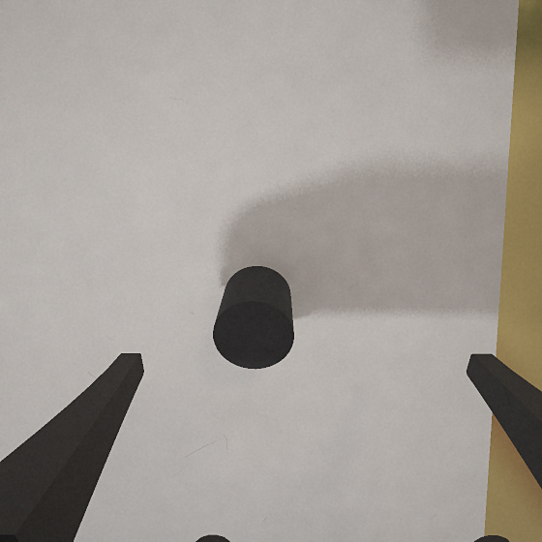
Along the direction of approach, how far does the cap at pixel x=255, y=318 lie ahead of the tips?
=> Still 16 mm.
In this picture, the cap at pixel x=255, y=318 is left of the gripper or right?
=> Left, judging by the image.
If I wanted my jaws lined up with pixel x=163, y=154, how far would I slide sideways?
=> For pixel x=163, y=154: 47 mm left.
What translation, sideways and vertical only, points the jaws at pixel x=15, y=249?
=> It needs 108 mm left and 18 mm up.
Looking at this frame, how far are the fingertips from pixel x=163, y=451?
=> Close to 123 mm.
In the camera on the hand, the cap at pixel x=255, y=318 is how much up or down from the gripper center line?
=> Target offset 5 mm up.
